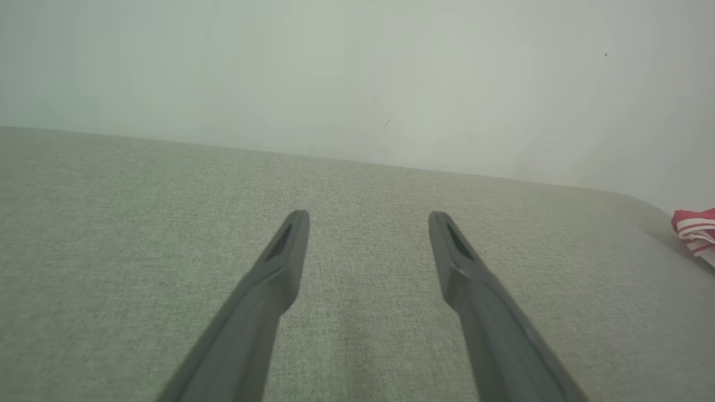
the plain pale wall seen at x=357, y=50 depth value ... 18.1 inches
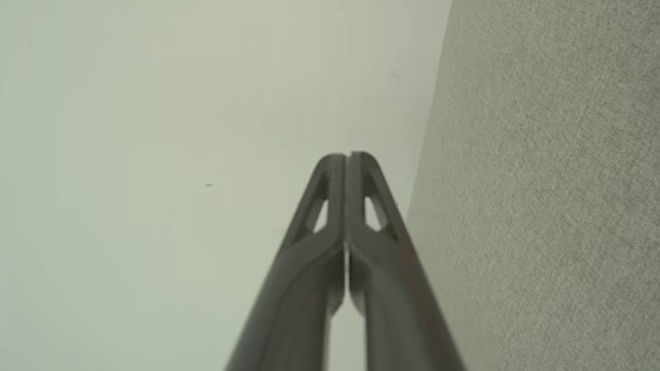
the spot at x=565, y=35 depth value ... 9.6 inches
